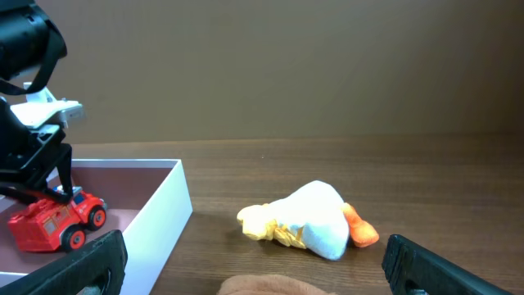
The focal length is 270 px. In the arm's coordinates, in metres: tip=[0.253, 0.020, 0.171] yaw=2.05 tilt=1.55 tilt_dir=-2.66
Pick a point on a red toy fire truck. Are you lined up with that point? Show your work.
Red toy fire truck: pixel (47, 225)
Going straight down, the gripper lands: below the image
Offset right in the image ≈ -0.261 m
Offset up in the image ≈ 0.167 m
Image right, in the arm's axes = (cos(yaw), sin(yaw)) = (cos(2.05), sin(2.05)) = (-0.461, 0.887)
Image up, in the arm's axes = (-sin(yaw), cos(yaw)) = (-0.887, -0.461)
Move = offset right × image right + offset up × image up = -0.261 × (-0.461, 0.887) + 0.167 × (-0.887, -0.461) = (-0.028, -0.308) m
Target = tip + move = (0.253, 0.020) + (-0.028, -0.308) = (0.225, -0.288) m
Distance to move = √((-0.028)² + (-0.308)²) = 0.309 m
Lined up (within 0.02 m)? 0.309 ≥ 0.02, so no
